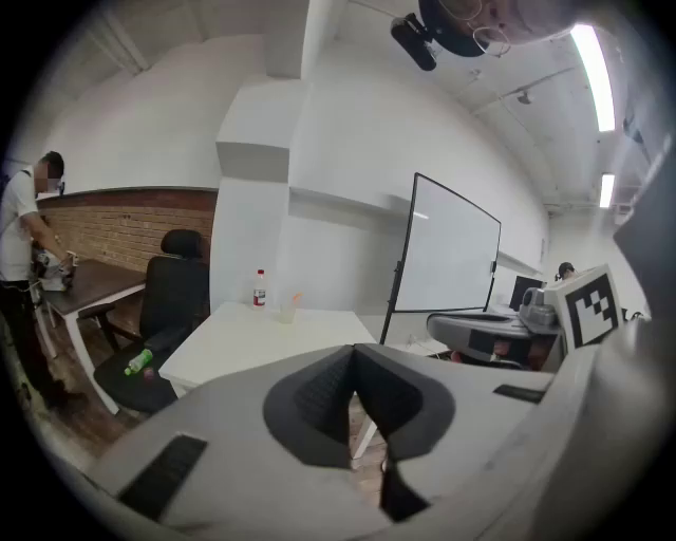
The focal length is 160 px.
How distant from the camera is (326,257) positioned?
105.7 centimetres

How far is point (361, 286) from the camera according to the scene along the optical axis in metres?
1.151

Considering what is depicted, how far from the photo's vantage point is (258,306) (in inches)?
29.42

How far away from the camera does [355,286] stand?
1.139 meters

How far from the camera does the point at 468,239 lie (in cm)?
98.0

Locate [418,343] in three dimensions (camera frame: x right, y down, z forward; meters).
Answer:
(0.711, 0.707, 1.320)

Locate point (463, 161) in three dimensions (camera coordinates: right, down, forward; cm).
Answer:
(108.7, -96.6, 106.8)

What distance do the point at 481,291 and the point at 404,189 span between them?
3.558ft

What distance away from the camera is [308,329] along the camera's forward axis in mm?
700

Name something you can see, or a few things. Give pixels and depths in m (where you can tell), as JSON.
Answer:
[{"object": "person", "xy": [21, 254]}, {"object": "whiteboard", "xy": [444, 254], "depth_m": 0.934}, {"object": "water bottle", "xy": [259, 287]}, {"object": "black office chair", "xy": [174, 306]}, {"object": "green bottle", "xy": [138, 364]}]

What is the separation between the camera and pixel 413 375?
0.063 m

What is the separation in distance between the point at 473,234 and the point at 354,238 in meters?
0.912

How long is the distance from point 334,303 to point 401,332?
2.165 ft

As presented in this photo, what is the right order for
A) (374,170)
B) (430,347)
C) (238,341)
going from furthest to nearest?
(430,347)
(374,170)
(238,341)

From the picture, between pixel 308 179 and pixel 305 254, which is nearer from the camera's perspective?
pixel 308 179

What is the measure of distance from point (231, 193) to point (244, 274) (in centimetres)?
44.1

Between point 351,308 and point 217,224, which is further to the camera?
point 351,308

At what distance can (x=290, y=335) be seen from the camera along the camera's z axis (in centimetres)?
62.0
